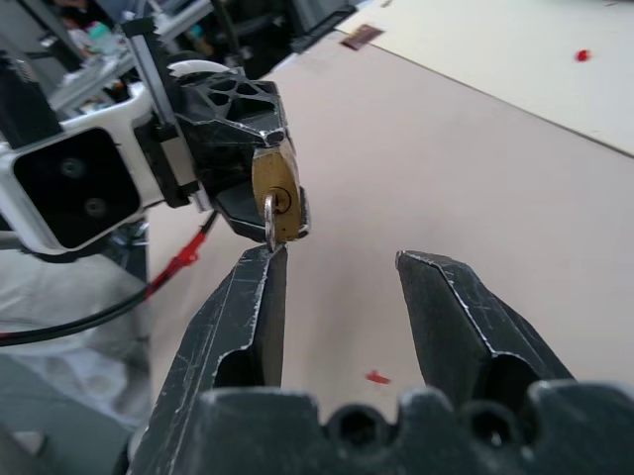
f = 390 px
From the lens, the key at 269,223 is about 10.8 cm away.
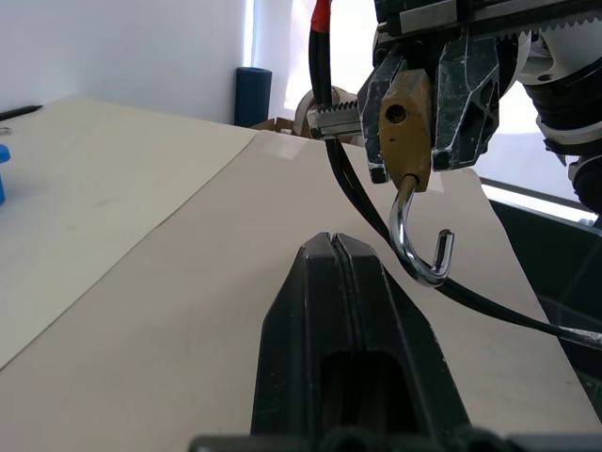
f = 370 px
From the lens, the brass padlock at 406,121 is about 9.7 cm away.
